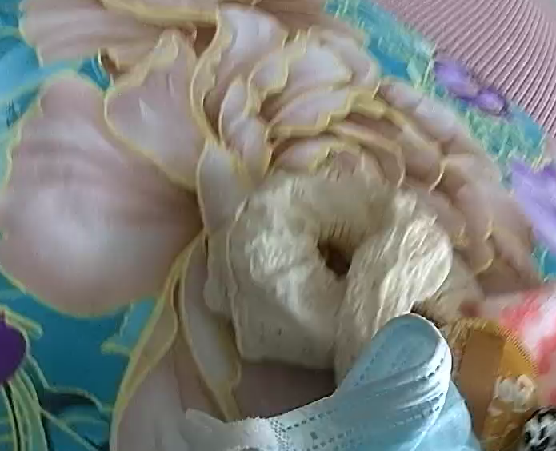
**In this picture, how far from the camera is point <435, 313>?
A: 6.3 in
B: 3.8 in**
A

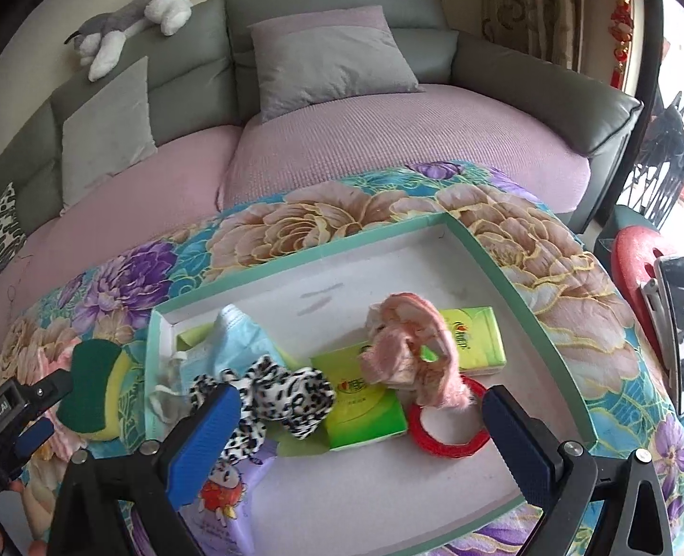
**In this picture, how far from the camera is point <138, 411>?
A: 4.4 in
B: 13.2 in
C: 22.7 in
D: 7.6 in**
D

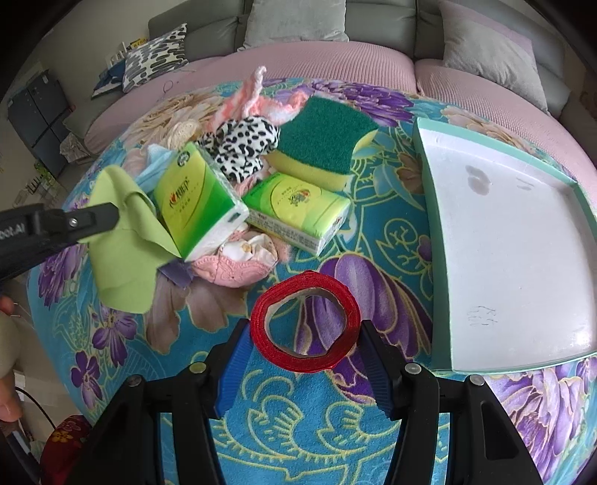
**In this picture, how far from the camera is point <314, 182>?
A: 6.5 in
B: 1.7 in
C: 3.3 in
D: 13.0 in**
A

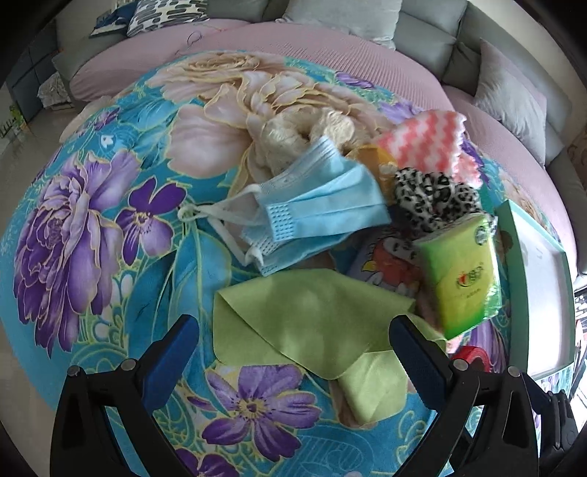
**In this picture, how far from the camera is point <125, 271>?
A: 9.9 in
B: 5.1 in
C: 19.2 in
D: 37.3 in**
B

